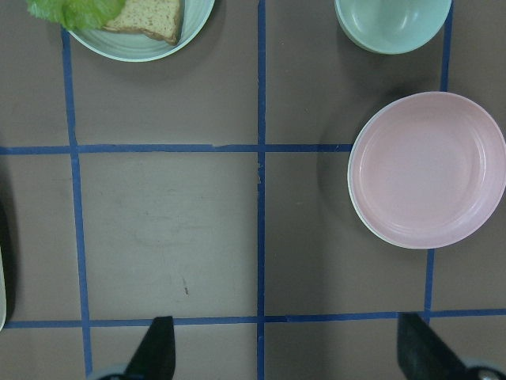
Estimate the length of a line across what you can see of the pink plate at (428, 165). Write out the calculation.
True size ≈ 20.3 cm
Opposite edges: (426, 93), (426, 248)
Size in pixels = 248 - 93 = 155 px
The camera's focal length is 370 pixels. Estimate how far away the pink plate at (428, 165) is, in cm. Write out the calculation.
Distance = focal length × true size / size in pixels = 370 × 20.3 / 155 = 48.5 cm
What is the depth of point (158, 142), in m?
0.477
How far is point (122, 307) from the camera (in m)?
0.508
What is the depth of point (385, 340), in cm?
53.6
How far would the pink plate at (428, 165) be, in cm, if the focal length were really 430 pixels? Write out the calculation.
Distance = focal length × true size / size in pixels = 430 × 20.3 / 155 = 56.3 cm
